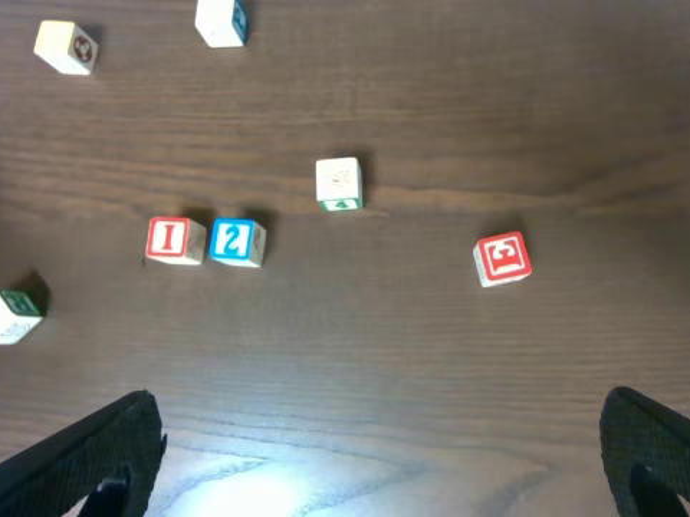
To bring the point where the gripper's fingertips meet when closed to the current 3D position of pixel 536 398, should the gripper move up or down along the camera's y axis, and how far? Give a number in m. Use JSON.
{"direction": "down", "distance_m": 0.062}

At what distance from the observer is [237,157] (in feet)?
1.253

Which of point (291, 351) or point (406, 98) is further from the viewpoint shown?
point (406, 98)

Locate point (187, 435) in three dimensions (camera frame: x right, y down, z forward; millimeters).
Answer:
(-114, 129, 347)

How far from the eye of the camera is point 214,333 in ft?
1.174

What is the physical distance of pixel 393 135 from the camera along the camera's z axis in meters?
0.365

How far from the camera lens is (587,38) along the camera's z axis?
0.356 meters

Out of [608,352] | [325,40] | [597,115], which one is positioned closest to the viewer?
[608,352]

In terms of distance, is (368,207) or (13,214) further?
(13,214)

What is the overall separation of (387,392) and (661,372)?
0.618ft

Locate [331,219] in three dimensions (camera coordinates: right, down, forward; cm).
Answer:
(-1.0, -3.0, 36.0)

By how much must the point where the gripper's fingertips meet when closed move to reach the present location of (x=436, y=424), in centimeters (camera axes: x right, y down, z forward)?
(5.8, 8.1, 22.6)

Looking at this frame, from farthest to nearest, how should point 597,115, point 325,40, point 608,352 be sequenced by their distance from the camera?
point 325,40, point 597,115, point 608,352

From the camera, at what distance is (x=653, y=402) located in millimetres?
80

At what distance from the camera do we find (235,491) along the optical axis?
0.334 metres

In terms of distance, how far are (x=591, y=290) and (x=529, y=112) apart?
0.143 meters

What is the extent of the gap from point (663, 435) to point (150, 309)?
1.182ft

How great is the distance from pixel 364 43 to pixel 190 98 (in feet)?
0.501

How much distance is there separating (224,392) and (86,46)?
31.6cm

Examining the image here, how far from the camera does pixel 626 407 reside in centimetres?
8.2

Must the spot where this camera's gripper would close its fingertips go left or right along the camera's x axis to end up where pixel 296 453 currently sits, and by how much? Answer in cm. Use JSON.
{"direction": "left", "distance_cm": 3.9}

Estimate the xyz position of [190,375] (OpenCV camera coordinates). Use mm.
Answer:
(-114, 87, 355)

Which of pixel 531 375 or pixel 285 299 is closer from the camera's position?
pixel 531 375

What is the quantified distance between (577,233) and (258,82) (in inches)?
11.04

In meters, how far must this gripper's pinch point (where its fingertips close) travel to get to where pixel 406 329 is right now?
0.245

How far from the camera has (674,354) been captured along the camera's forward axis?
30.4 cm

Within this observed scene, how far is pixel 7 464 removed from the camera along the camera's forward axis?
0.069 metres
